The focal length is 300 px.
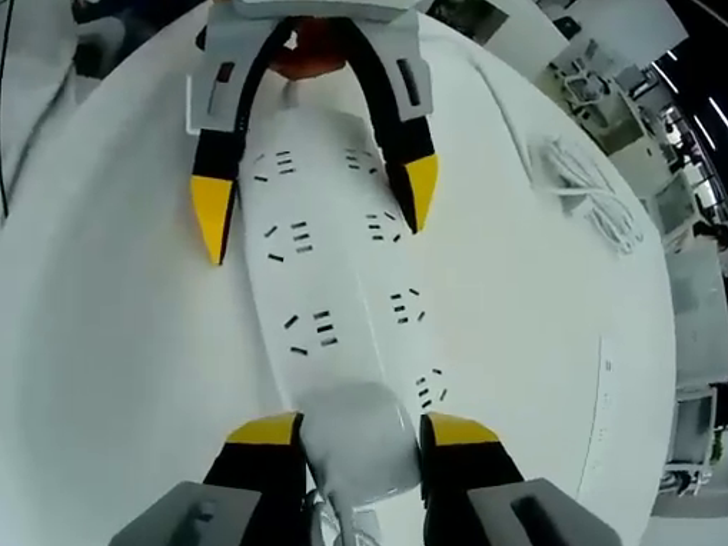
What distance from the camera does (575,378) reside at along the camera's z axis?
9.34 inches

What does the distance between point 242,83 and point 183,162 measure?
8.3 centimetres

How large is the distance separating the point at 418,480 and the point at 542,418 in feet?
0.631

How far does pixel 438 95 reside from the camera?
27.8cm

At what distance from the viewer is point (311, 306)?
0.138m

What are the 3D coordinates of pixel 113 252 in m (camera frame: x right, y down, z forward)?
(-0.147, -0.014, 0.132)

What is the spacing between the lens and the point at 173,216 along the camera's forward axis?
152mm

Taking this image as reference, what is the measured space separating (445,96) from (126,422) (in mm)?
389

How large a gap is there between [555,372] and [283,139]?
11.32 inches

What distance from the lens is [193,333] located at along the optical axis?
0.140 m

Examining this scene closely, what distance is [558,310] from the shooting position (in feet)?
0.818

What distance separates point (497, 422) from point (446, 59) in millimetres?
419

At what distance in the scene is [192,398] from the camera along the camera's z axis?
0.130 m

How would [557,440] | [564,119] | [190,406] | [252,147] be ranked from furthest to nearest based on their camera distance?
[564,119], [557,440], [252,147], [190,406]

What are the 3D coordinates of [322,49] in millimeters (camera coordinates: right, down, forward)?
(-24, -133, 142)

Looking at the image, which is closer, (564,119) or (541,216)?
(541,216)

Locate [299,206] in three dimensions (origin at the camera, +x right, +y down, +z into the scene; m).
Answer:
(-0.033, -0.035, 0.152)

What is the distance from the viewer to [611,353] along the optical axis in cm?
27.9

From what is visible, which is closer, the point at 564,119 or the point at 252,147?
the point at 252,147

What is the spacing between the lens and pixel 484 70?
1.153ft

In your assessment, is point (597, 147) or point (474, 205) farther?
point (597, 147)

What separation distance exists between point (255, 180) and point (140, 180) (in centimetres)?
8.4

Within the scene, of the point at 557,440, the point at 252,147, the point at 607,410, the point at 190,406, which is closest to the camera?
the point at 190,406
